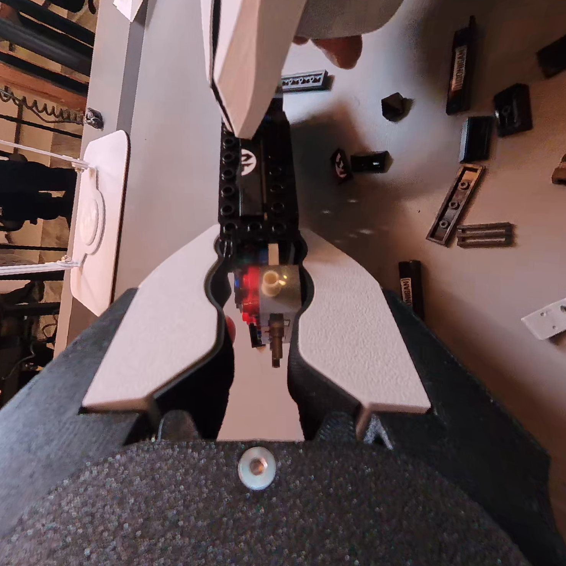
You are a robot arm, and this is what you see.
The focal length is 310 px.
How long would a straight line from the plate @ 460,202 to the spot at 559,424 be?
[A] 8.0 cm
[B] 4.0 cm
A
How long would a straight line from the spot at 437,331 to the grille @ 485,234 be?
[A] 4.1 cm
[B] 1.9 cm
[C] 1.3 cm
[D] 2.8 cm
A
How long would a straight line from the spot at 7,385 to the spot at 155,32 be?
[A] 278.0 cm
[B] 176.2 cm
B
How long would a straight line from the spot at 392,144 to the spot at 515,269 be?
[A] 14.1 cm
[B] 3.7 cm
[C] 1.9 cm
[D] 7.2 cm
D
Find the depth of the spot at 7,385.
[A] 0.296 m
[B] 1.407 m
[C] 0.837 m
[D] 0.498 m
B
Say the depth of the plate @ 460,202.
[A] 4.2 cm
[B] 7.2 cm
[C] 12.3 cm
C
